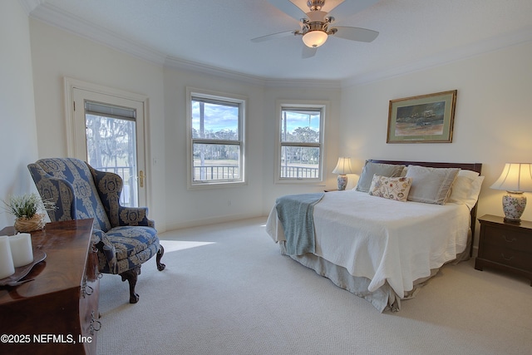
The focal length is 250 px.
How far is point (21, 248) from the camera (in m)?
0.996
